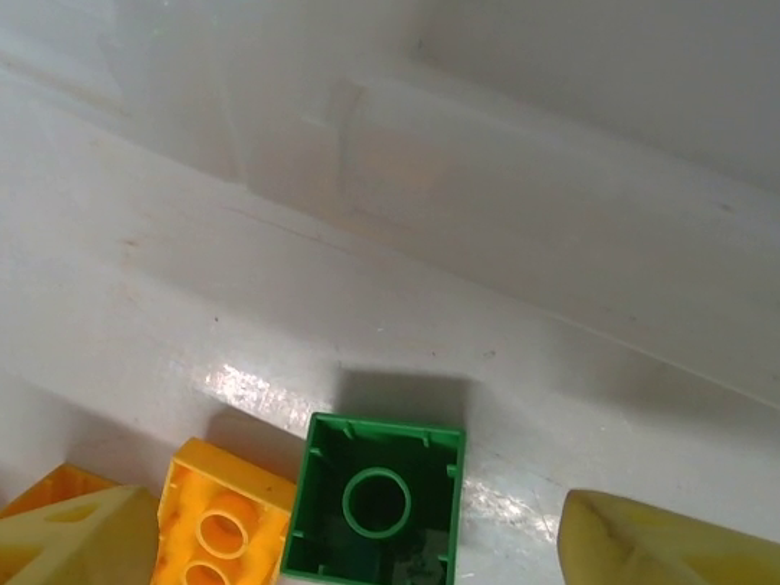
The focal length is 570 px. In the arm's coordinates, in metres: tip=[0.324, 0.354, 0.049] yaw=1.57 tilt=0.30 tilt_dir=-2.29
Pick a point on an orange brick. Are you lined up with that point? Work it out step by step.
Orange brick: pixel (218, 566)
Where the gripper would land: (385, 451)
Offset right in the picture ≈ -0.038 m
Offset up in the picture ≈ -0.033 m
Picture right, in the arm's axes = (cos(yaw), sin(yaw)) = (cos(1.57), sin(1.57)) = (0.001, 1.000)
Picture up, in the arm's axes = (-sin(yaw), cos(yaw)) = (-1.000, 0.001)
Move = offset right × picture right + offset up × picture up = -0.038 × (0.001, 1.000) + (-0.033) × (-1.000, 0.001) = (0.033, -0.038) m
Target = tip + move = (0.324, 0.354) + (0.033, -0.038) = (0.357, 0.316) m
Length of the move = √(0.033² + (-0.038)²) = 0.050 m
Lined up (within 0.02 m)? 0.050 ≥ 0.02, so no
